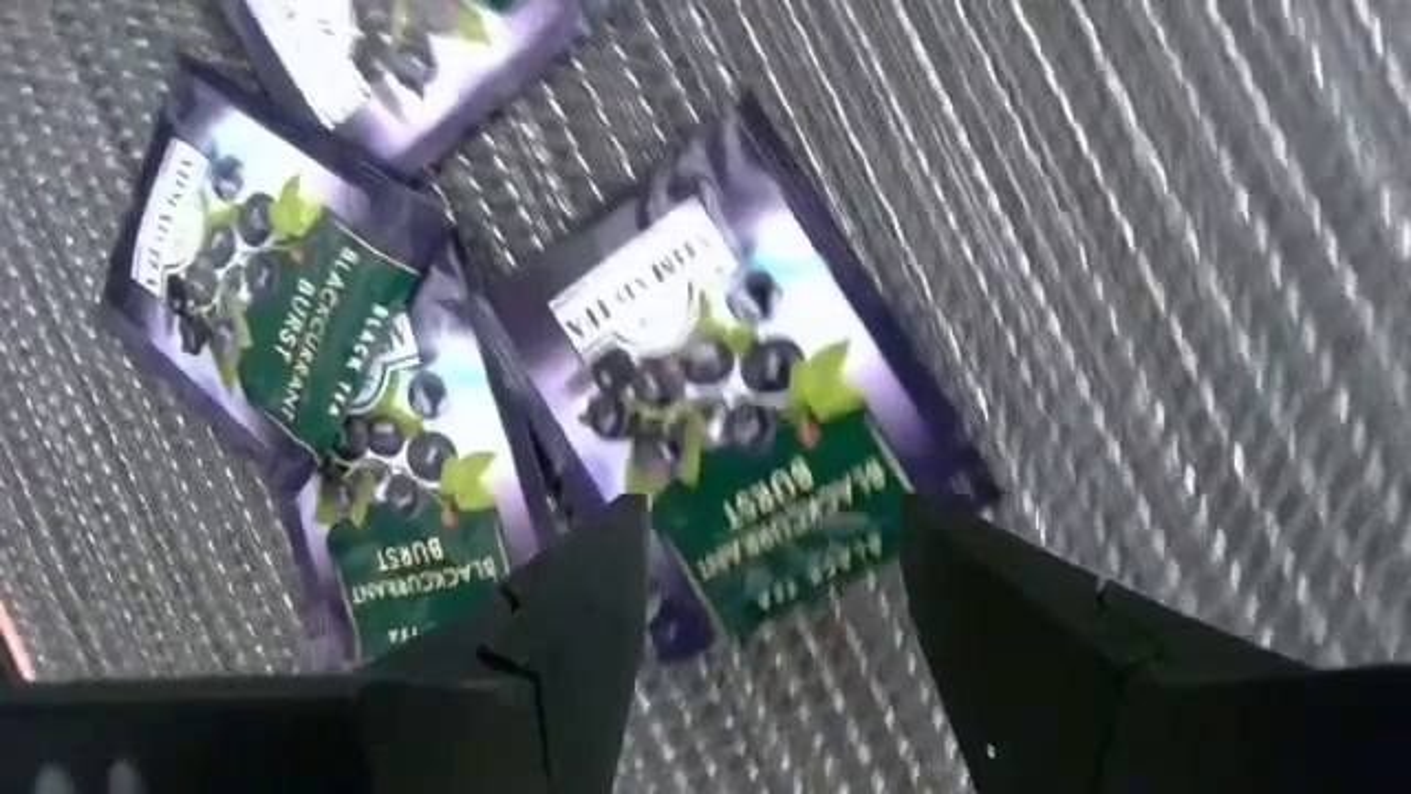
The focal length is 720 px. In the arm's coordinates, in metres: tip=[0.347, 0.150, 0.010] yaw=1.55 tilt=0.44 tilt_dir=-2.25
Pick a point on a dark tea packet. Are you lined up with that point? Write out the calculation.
Dark tea packet: at (739, 451)
Going straight down, the gripper lands at: (814, 494)
Offset right in the picture ≈ -0.013 m
Offset up in the picture ≈ 0.007 m
Picture right, in the arm's axes = (cos(yaw), sin(yaw)) = (cos(1.55), sin(1.55)) = (0.021, 1.000)
Picture up, in the arm's axes = (-sin(yaw), cos(yaw)) = (-1.000, 0.021)
Move = offset right × picture right + offset up × picture up = -0.013 × (0.021, 1.000) + 0.007 × (-1.000, 0.021) = (-0.007, -0.013) m
Target = tip + move = (0.347, 0.150) + (-0.007, -0.013) = (0.340, 0.137) m
Length of the move = √((-0.007)² + (-0.013)²) = 0.015 m
Lined up (within 0.02 m)? 0.015 < 0.02, so yes
